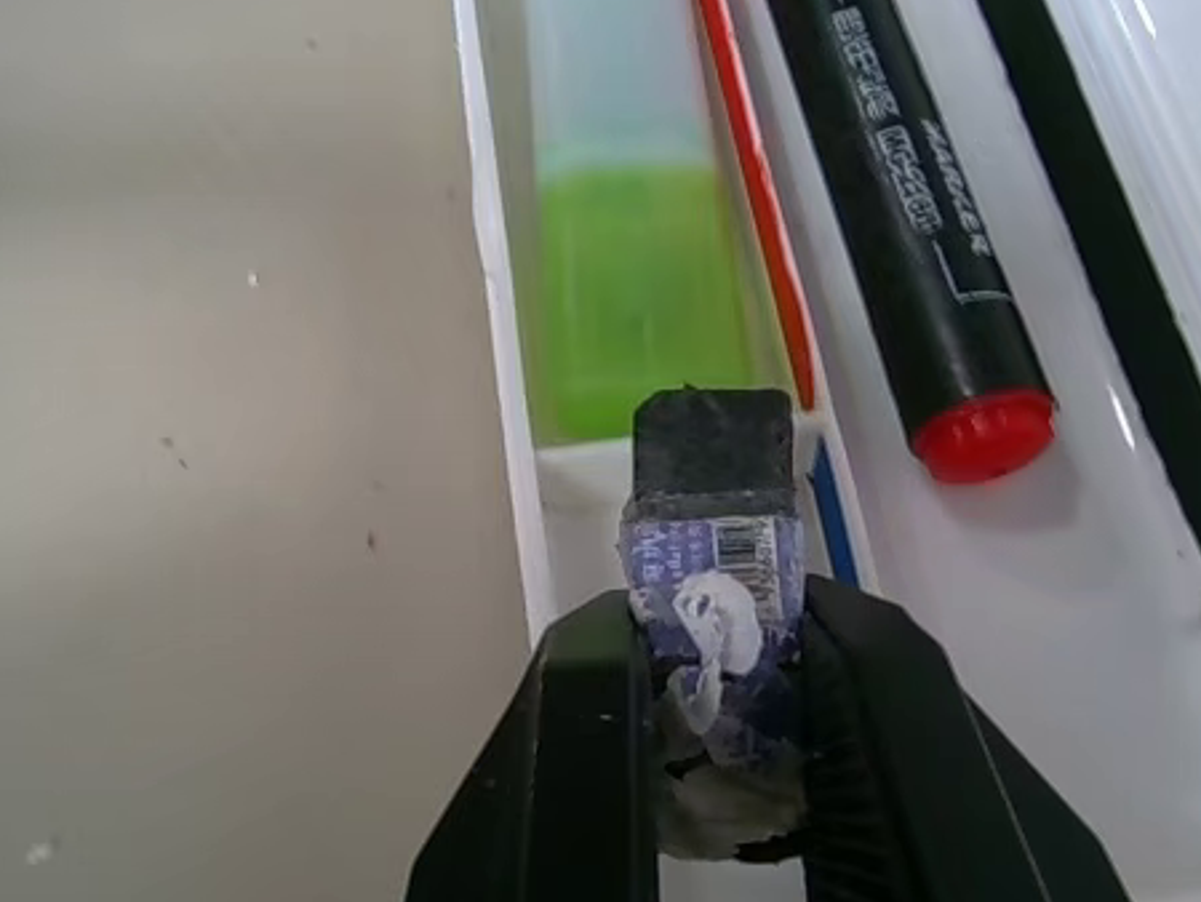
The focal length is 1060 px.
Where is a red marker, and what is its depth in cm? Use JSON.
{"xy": [967, 377], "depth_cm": 11.9}
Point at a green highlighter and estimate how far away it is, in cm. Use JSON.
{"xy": [633, 310], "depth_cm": 12.3}
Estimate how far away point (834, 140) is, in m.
0.136
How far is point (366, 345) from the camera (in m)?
0.142
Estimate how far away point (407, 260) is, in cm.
14.8
